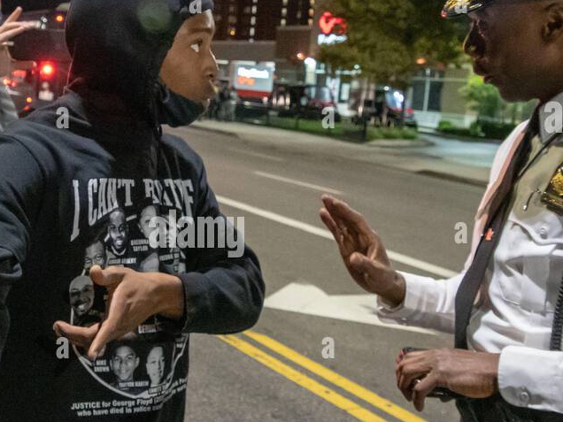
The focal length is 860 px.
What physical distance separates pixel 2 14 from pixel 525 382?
2.49m

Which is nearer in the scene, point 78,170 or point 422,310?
point 78,170

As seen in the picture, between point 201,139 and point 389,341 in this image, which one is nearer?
point 389,341

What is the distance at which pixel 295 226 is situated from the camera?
34.8ft

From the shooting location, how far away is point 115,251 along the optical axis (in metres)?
1.88

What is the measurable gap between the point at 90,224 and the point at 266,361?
3951 mm

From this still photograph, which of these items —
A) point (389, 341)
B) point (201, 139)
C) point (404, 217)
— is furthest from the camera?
point (201, 139)

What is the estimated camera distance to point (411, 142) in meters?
28.4

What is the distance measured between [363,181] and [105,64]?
49.4 feet

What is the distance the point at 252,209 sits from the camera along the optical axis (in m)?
11.8

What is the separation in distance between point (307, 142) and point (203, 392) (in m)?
21.2

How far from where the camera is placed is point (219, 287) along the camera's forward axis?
1889 millimetres

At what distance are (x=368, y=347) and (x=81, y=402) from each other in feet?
14.5

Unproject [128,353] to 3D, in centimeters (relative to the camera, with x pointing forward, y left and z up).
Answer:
(190, 35, -32)

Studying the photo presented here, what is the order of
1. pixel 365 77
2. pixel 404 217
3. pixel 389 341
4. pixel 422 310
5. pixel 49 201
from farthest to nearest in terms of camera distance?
1. pixel 365 77
2. pixel 404 217
3. pixel 389 341
4. pixel 422 310
5. pixel 49 201

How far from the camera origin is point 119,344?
6.20 feet

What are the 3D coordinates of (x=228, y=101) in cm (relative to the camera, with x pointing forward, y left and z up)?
(3492, 215, 440)

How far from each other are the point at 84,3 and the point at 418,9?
28.2m

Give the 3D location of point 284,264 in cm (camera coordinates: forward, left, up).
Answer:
(846, -3, -53)

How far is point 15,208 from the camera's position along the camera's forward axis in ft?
5.68

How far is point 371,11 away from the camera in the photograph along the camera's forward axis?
29463 mm

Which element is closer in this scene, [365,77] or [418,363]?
[418,363]

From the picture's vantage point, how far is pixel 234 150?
21.4m
